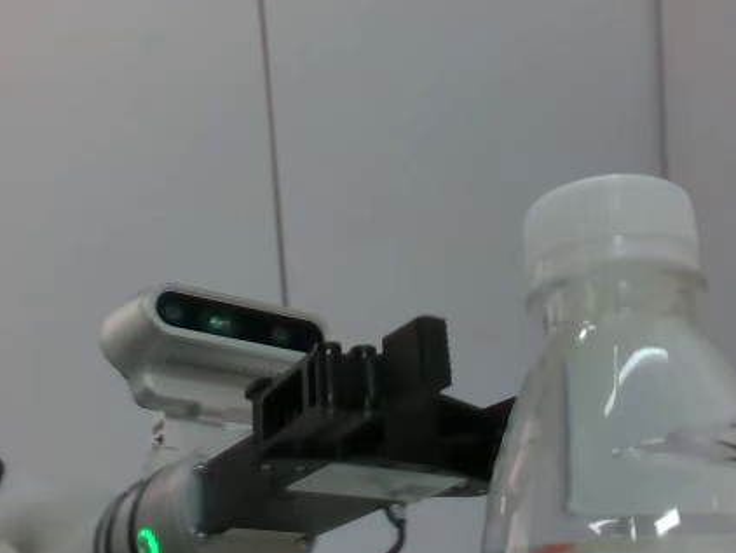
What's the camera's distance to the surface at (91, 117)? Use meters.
0.821 m
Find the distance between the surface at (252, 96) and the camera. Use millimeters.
845 mm
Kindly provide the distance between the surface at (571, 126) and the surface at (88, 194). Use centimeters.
40.3 cm
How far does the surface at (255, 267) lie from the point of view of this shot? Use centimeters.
85.4 cm
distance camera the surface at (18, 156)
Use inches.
32.0 in
